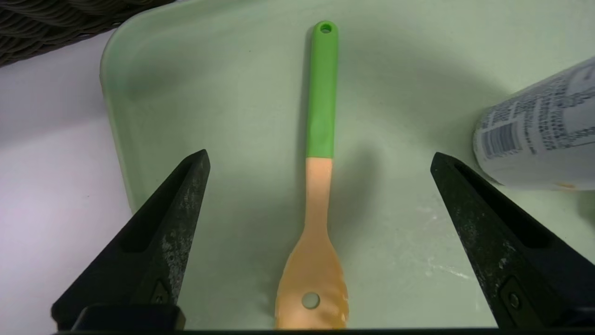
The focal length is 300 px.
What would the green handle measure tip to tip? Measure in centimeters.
About 7.5cm
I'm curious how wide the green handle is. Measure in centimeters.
About 1.4cm
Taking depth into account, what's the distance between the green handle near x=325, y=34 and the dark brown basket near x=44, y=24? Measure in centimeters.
About 14.2cm
